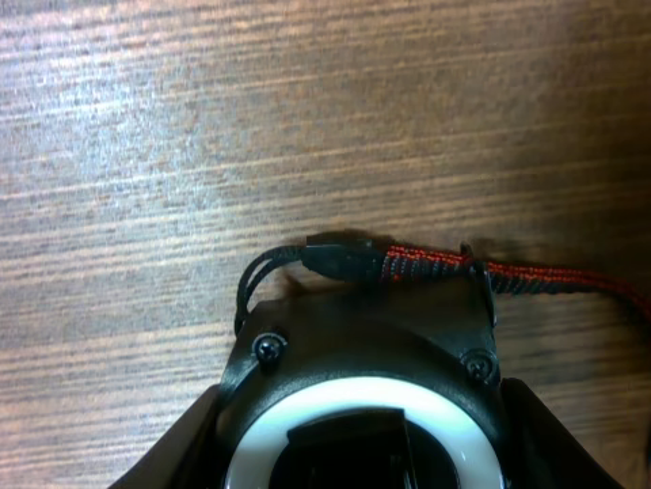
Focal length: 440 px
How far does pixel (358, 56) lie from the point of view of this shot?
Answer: 8.8 cm
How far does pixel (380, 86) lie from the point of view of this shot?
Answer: 8.9 cm
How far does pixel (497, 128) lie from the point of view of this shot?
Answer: 8.9 cm
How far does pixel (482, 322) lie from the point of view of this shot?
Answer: 7.7 cm
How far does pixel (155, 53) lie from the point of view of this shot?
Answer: 9.1 cm
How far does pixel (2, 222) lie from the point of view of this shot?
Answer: 10.2 cm
